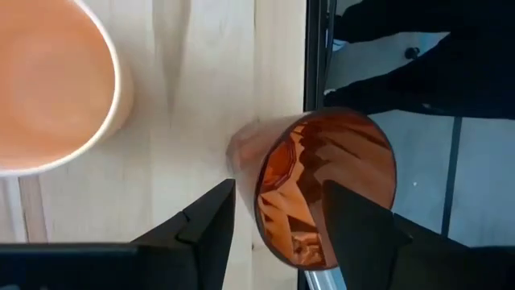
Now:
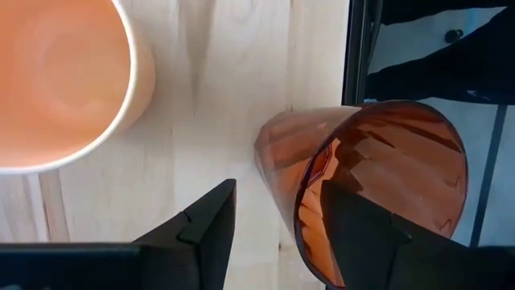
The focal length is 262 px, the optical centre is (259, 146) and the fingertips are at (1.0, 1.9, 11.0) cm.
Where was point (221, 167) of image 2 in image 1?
[196, 175]
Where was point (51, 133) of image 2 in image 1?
[34, 142]
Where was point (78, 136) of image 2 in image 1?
[60, 146]
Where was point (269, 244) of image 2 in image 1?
[243, 245]
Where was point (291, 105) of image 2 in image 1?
[258, 115]
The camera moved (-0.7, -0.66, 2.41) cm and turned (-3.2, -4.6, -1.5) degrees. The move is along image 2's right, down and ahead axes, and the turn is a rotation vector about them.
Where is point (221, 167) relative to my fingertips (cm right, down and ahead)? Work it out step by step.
In image 1: (196, 175)
Lens distortion: small
With the camera's turn undone = (196, 175) rotated by (3.2, 4.6, 1.5) degrees = (218, 159)
Parallax in y = 159 - 167 = -8 px, too small to triangulate
Depth by eye: about 21.1 cm
Right of the camera = (x - centre x) * depth / focal length = (221 - 259) * 21.1 / 262 = -3.1 cm
Down from the camera = (y - centre y) * depth / focal length = (167 - 146) * 21.1 / 262 = 1.7 cm
Offset = (right, down, depth) - fingertips = (-3.1, 1.7, 21.1) - (1.0, 1.9, 11.0) = (-4.1, -0.2, 10.1) cm
Would closing now pinch that exact spot? no
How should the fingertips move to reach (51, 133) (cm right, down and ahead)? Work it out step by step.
In image 1: (34, 142)
Lens distortion: small
With the camera's turn undone = (34, 142) rotated by (3.2, 4.6, 1.5) degrees = (68, 123)
Parallax in x = 68 - 51 = 17 px
Pixels from centre = 68 - 259 = -191 px
Depth = (focal length * move right - pixels from centre * move ahead) / parallax = (262 * (-0.7) - (-191) * 2.41) / 17 = (-183.4 - (-460.31)) / 17 = 276.91 / 17 = 16.3 cm
Right of the camera: about -13.1 cm
Down from the camera: about -0.9 cm
Offset = (right, down, depth) - fingertips = (-13.1, -0.9, 16.3) - (1.0, 1.9, 11.0) = (-14.1, -2.8, 5.3) cm
Would closing now pinch that exact spot? no
